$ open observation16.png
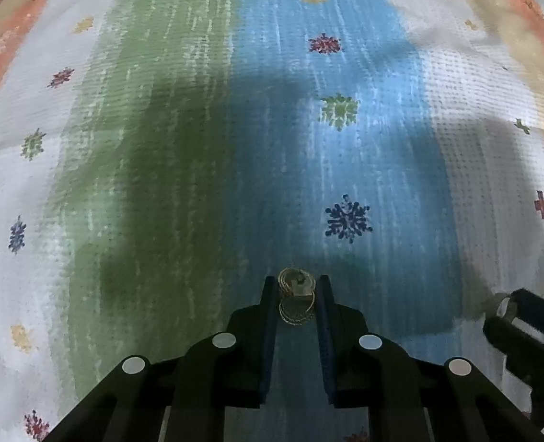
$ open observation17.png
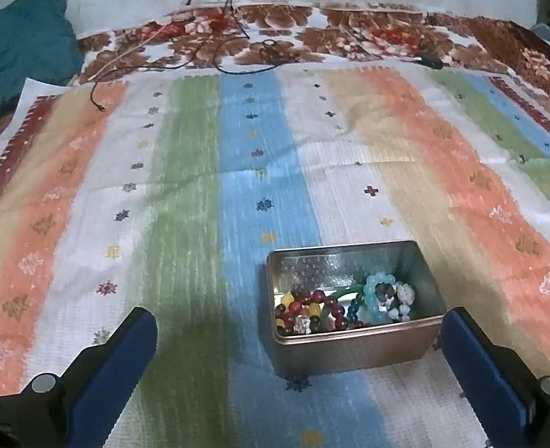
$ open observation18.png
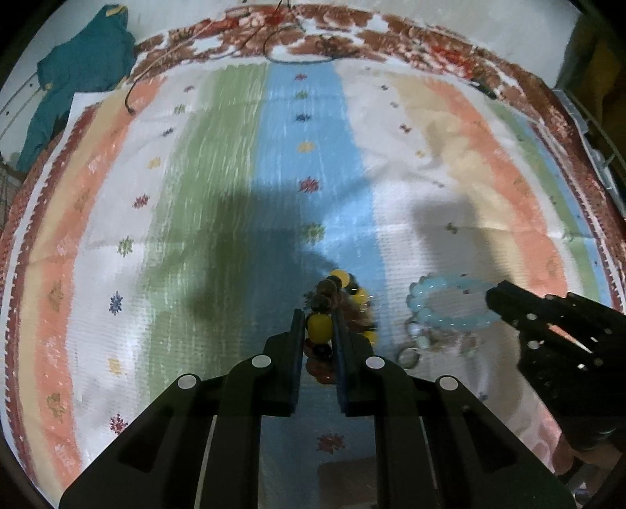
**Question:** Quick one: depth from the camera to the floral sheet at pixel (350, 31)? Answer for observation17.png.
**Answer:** About 905 mm.

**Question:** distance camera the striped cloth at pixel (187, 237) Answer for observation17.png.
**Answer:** Roughly 409 mm from the viewpoint.

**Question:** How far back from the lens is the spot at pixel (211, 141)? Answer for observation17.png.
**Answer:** I'd estimate 559 mm.

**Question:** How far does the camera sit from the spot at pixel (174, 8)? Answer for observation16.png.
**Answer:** The camera is 169 mm from the spot at pixel (174, 8).

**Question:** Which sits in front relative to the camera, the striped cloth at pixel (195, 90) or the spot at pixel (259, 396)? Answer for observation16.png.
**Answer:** The spot at pixel (259, 396), by the look of it.

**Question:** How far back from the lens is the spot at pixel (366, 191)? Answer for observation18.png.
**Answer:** I'd estimate 228 mm.

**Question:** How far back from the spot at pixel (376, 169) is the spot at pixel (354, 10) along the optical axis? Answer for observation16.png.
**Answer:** I'd say 27 mm.

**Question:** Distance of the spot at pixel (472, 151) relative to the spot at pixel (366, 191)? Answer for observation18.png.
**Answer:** Straight line: 215 mm.

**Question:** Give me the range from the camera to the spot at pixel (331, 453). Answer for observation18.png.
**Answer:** 142 mm, roughly.

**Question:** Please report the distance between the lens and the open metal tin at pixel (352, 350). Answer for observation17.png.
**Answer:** The open metal tin at pixel (352, 350) sits about 264 mm away.

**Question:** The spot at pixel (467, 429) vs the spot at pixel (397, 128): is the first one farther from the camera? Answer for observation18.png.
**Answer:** No.

